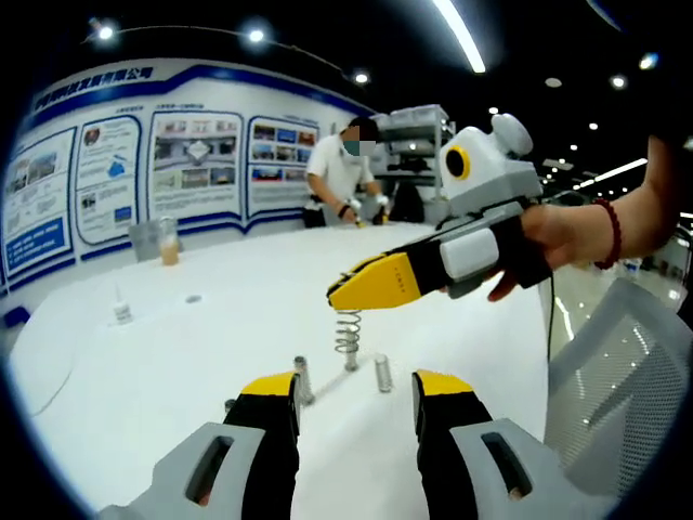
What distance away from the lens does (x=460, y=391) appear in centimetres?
7.8

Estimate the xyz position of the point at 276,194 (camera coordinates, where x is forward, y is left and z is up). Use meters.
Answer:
(2.345, 0.824, 0.778)

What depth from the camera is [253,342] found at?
293 millimetres

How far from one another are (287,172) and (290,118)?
2.188ft

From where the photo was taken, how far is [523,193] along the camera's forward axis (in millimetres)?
119

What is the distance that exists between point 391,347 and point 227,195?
2204 millimetres

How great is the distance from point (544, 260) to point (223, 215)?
2.335 meters

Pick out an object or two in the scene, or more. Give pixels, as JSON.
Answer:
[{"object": "coiled metal spring", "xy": [347, 330]}]

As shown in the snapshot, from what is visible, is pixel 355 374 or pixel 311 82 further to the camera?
pixel 311 82

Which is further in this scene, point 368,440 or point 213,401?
point 213,401

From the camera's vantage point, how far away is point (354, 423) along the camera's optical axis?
0.178 m

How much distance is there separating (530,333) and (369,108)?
3.874m

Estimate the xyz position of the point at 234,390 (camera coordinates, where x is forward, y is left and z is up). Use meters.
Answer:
(0.203, 0.130, -0.138)

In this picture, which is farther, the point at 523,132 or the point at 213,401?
the point at 213,401

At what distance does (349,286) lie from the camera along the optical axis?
121mm

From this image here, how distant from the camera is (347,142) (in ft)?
4.425

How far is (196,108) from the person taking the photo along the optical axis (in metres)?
1.370

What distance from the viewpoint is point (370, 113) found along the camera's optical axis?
315.9 cm
